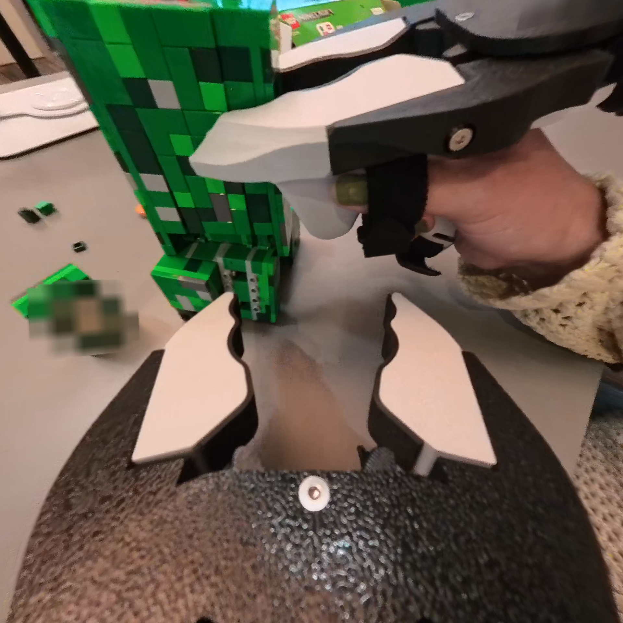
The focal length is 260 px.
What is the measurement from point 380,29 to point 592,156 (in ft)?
1.284

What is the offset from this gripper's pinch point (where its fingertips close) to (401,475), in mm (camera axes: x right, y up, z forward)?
(17, -42, -92)

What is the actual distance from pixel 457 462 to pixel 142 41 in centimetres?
14.1

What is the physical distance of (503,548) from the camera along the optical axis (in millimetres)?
43

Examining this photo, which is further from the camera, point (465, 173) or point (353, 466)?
point (353, 466)

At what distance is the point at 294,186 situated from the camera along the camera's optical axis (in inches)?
4.00

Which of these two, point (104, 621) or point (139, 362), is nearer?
point (104, 621)

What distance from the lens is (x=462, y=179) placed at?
9.7 centimetres

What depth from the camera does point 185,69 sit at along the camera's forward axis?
3.23 inches

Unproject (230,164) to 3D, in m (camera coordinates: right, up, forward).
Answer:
(-0.028, 0.051, 0.091)

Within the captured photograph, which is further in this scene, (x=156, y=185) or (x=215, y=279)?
(x=215, y=279)

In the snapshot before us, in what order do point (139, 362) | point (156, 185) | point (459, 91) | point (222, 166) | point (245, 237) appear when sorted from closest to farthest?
1. point (459, 91)
2. point (222, 166)
3. point (156, 185)
4. point (245, 237)
5. point (139, 362)

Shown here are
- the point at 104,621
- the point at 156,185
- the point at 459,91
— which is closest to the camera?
the point at 104,621

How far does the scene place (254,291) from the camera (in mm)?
159

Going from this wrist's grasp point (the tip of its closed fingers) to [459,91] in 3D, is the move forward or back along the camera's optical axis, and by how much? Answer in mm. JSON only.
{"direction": "back", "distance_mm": 73}

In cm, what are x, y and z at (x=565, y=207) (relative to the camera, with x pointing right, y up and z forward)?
(10.5, 4.3, 10.8)

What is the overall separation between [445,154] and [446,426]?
76 millimetres

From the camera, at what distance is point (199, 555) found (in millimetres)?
42

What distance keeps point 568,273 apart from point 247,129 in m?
0.148

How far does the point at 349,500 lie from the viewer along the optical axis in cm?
4.9

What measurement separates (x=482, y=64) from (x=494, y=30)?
1.1 centimetres

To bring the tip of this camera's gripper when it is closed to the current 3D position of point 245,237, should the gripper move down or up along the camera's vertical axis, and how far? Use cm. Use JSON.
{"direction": "up", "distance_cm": 3.0}

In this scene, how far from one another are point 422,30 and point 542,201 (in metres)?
0.080

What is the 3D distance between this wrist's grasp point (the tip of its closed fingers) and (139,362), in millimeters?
120

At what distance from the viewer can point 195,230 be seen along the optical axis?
0.434 feet

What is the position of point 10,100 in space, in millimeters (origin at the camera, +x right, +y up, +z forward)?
(-388, 272, 337)

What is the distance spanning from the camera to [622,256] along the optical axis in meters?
0.107
